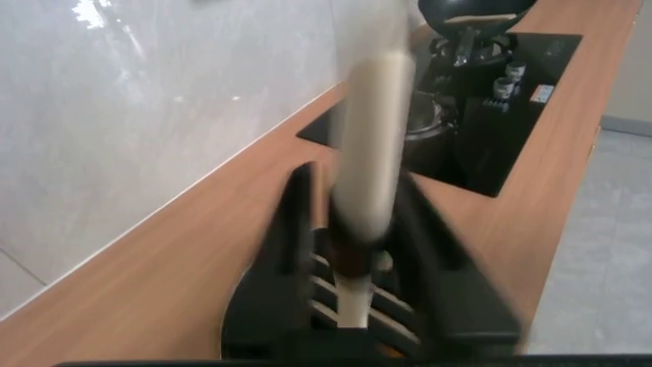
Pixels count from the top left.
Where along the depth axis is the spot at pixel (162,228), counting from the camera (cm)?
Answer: Approximately 55.0cm.
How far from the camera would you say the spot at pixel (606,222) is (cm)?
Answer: It's 132.2cm away.
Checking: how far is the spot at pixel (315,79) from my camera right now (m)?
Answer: The spot at pixel (315,79) sits about 0.806m away.
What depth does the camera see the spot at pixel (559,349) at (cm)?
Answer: I'd say 100.4cm.
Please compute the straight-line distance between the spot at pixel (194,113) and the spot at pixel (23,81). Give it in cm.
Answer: Best guess: 22.7cm.
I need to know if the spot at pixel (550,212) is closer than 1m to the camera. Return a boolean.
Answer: True
